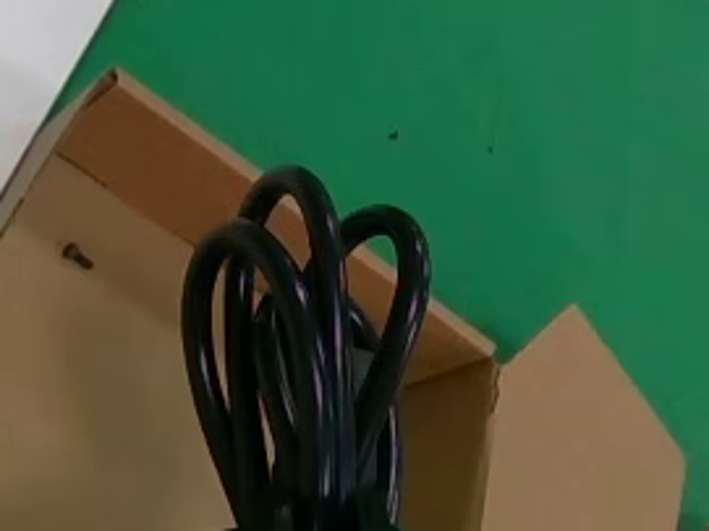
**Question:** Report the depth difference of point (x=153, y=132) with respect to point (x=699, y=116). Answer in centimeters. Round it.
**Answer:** Approx. -34 centimetres

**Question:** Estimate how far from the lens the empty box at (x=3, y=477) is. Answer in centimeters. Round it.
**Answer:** Approx. 30 centimetres

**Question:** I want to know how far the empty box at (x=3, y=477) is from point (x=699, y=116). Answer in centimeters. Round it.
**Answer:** Approx. 51 centimetres

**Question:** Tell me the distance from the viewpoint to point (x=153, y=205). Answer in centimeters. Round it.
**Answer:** Approx. 35 centimetres

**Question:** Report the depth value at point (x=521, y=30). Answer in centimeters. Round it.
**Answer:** Approx. 56 centimetres

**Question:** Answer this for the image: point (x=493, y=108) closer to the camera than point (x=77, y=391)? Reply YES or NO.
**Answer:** NO

